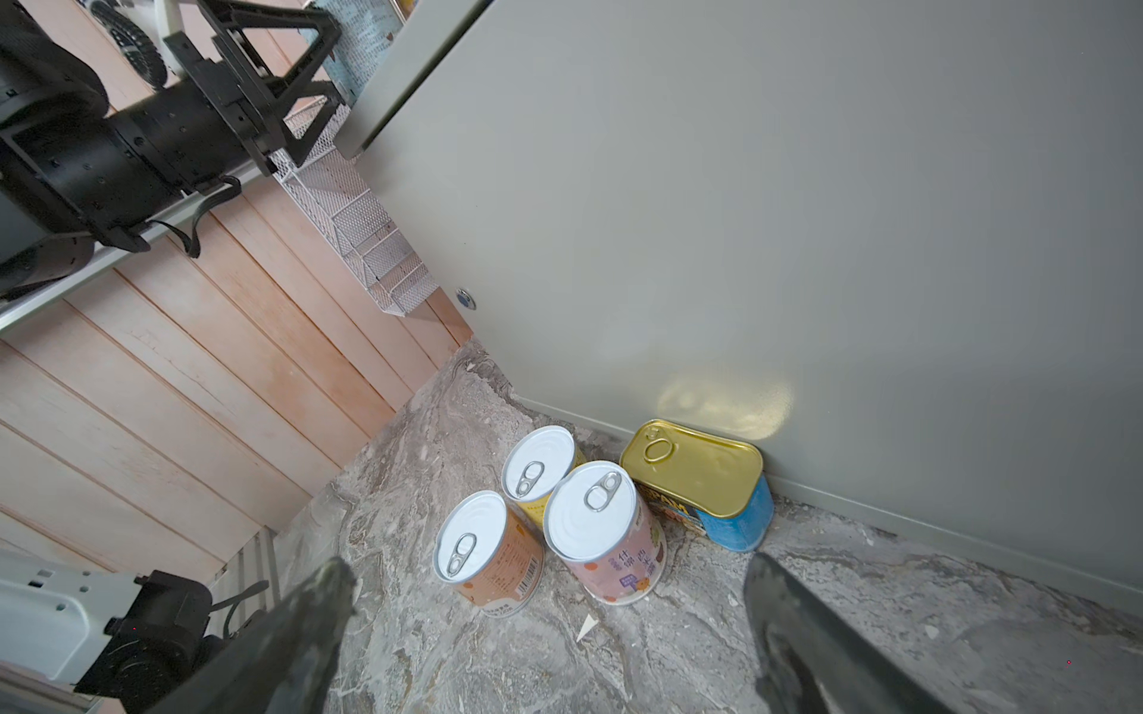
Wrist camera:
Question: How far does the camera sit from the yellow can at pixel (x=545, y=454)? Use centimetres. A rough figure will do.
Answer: 36 cm, roughly.

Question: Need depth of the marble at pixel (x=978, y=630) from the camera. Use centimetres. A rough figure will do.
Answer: About 20 cm.

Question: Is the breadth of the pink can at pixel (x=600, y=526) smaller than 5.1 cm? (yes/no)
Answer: no

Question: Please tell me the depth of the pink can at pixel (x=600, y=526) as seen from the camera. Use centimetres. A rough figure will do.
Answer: That's 28 cm.

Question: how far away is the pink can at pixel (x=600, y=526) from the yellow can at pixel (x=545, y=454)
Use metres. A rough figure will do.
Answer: That's roughly 0.09 m.

